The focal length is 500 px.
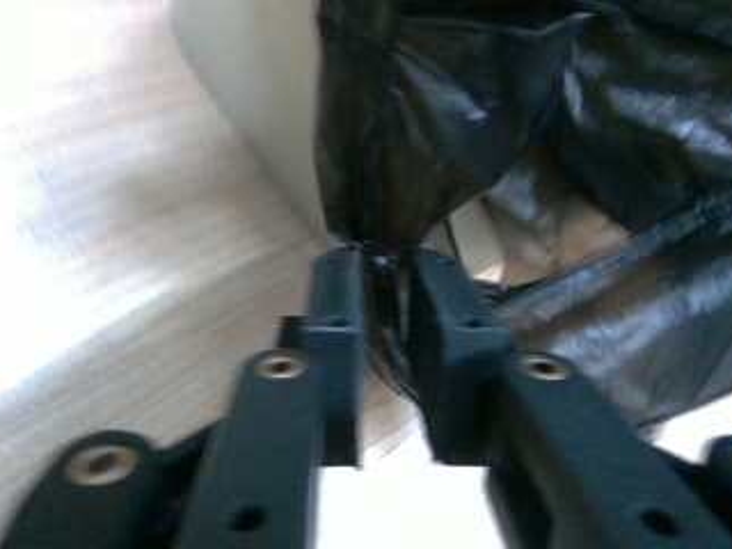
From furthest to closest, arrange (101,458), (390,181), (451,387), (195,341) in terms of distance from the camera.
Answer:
(195,341)
(390,181)
(451,387)
(101,458)

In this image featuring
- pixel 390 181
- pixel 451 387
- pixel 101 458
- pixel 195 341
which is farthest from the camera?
pixel 195 341

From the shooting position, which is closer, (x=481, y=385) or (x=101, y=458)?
(x=101, y=458)

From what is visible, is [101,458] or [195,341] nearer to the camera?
[101,458]

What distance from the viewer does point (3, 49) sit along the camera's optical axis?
129 millimetres

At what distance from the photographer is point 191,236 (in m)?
0.14

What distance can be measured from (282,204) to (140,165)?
0.142ft

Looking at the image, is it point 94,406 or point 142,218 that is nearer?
point 94,406

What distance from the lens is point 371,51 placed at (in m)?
0.09

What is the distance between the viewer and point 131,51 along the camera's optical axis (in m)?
0.15

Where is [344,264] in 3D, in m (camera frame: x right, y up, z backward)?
(-0.004, 0.002, -0.099)

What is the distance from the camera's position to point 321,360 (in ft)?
0.25

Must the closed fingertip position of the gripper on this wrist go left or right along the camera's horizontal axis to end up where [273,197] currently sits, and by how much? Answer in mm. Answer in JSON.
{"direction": "left", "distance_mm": 32}

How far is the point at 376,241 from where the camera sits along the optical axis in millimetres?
109

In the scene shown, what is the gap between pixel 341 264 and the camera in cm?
9.9

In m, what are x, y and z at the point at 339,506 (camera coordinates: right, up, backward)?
(-0.007, -0.061, -0.130)

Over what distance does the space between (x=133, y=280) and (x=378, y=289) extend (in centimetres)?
6.5

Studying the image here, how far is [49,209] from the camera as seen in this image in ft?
0.39

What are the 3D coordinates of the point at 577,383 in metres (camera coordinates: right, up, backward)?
(0.029, -0.015, -0.071)

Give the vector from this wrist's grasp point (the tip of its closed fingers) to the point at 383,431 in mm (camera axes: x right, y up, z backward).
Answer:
(2, -38, -32)

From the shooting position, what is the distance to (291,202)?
159 mm

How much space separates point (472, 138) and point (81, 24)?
0.12 m

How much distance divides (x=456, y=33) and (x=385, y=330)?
0.07 m

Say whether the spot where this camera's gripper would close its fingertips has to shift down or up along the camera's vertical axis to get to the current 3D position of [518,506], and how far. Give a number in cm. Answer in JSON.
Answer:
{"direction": "down", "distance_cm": 2.5}

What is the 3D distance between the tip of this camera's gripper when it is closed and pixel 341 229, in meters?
0.02

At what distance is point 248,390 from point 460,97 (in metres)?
0.08

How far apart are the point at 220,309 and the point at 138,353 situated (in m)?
0.02
